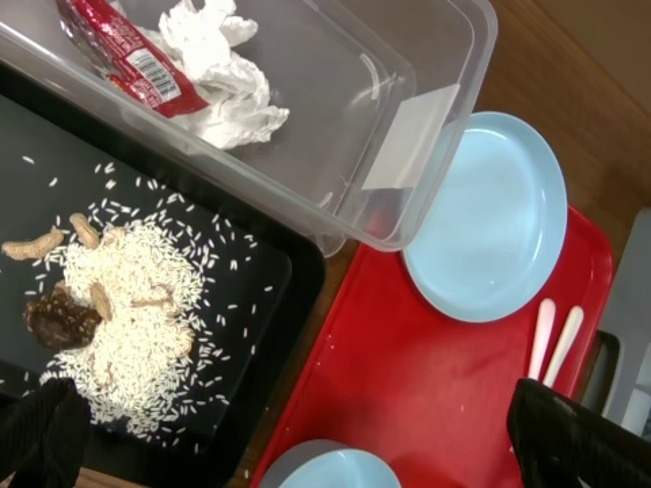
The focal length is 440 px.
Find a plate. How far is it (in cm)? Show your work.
Position in the image: (483, 250)
Edges: (450, 316), (540, 135)
Span in pixels = √((540 − 450)² + (316 − 135)²) = 202 px
Actual span ≈ 19.1 cm
Depth = focal length × actual span / span in pixels = 440 × 19.1 / 202 = 41.6 cm
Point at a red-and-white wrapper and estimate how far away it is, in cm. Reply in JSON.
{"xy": [122, 53], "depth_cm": 24.5}
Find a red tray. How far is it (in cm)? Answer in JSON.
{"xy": [402, 393], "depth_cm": 38.6}
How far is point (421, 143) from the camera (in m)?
0.298
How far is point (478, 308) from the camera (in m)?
0.405
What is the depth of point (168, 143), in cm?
26.2
